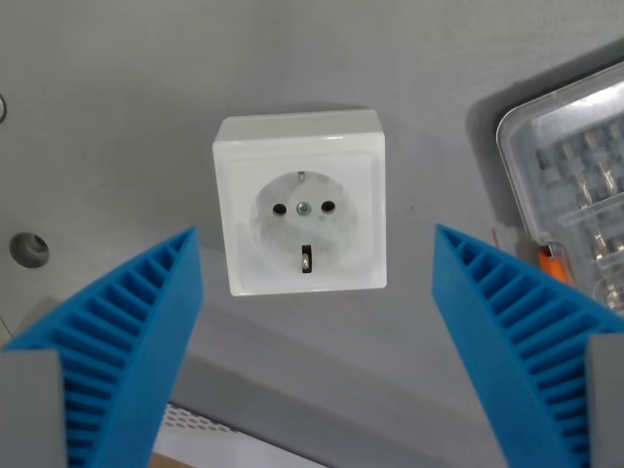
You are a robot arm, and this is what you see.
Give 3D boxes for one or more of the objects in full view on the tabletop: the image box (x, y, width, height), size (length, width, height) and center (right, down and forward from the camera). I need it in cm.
1. white power socket: [214, 110, 173, 185]; [6.1, 5.9, 5.0]; [-0.3, -1.5, 23.5] cm

